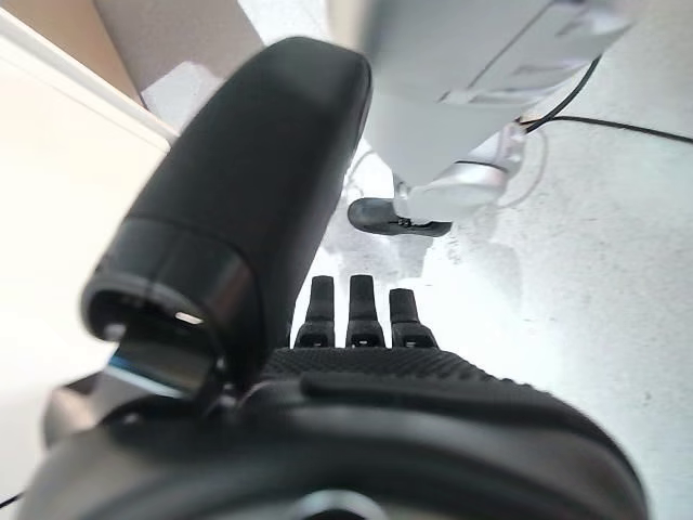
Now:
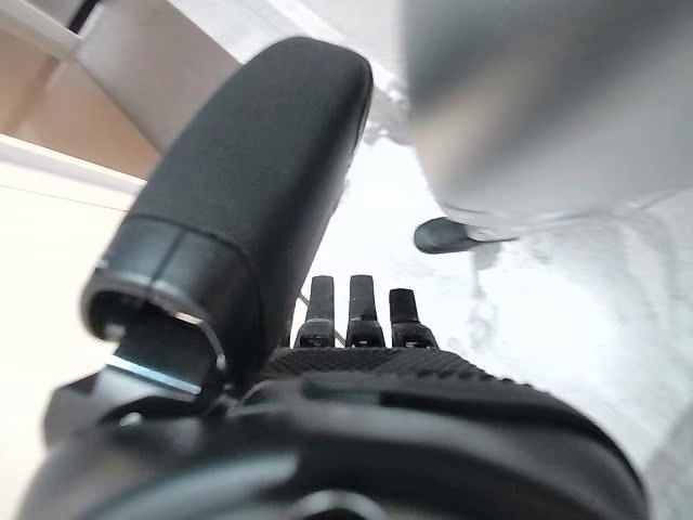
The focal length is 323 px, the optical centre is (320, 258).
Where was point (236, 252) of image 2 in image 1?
on the gripper
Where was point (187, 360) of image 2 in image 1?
on the gripper
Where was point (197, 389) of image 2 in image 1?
on the gripper
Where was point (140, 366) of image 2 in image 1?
moved
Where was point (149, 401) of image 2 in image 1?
on the gripper
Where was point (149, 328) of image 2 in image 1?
on the gripper
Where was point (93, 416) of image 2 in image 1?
moved
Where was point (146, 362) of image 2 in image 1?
on the gripper
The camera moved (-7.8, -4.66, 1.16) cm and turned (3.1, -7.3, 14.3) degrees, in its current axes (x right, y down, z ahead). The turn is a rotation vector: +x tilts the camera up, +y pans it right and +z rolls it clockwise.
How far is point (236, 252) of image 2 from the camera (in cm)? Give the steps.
In image 1: it moves with the camera, so can't triangulate
Depth by eye ≈ 4.9 cm
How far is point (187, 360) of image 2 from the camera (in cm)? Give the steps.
In image 1: it moves with the camera, so can't triangulate
Depth by eye ≈ 4.9 cm
